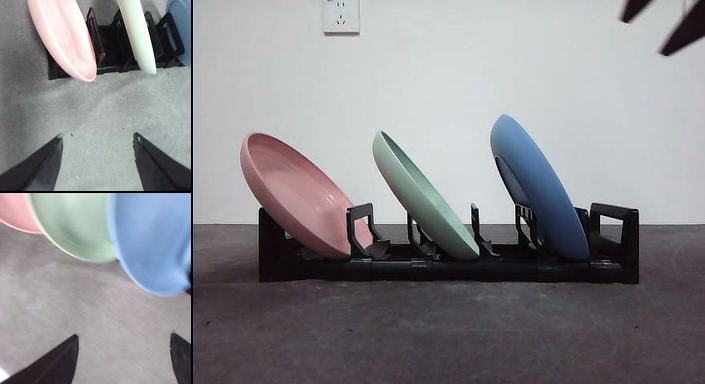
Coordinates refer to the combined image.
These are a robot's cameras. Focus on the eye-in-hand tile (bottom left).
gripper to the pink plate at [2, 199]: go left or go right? left
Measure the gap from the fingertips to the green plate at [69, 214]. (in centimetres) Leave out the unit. 26.8
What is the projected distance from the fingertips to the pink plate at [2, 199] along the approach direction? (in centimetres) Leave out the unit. 30.5
